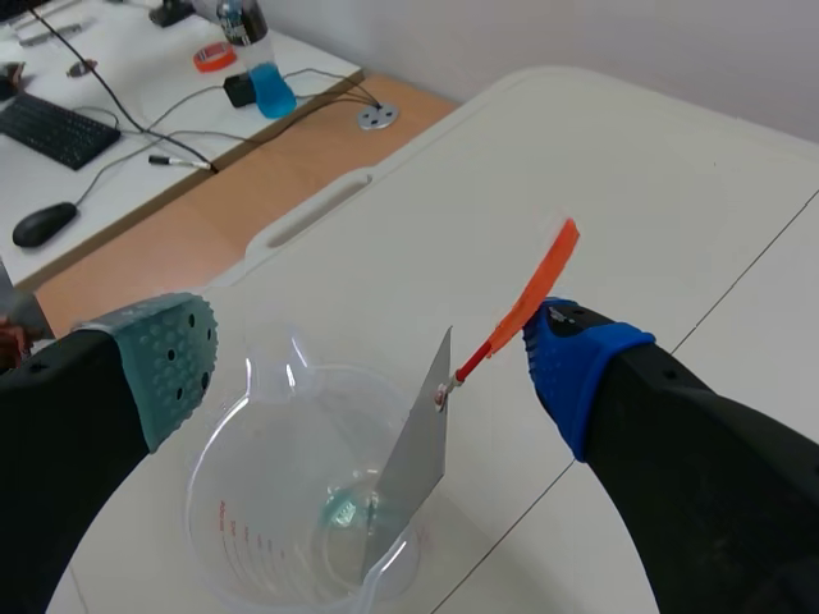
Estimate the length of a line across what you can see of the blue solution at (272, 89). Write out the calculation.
True size: about 5.7 cm
Opposite edges: (256, 97), (285, 83)
Size in pixels = sqrt((285 - 256)^2 + (97 - 83)^2) = 32 px
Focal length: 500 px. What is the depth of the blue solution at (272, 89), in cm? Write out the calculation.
Distance from the camera = focal length * true size / size in pixels = 500 * 5.7 / 32 = 89.1 cm
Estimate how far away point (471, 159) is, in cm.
40.8
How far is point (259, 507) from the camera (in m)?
0.229
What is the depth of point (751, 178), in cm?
34.6
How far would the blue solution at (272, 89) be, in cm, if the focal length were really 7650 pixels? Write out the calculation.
Distance from the camera = focal length * true size / size in pixels = 7650 * 5.7 / 32 = 1362.7 cm
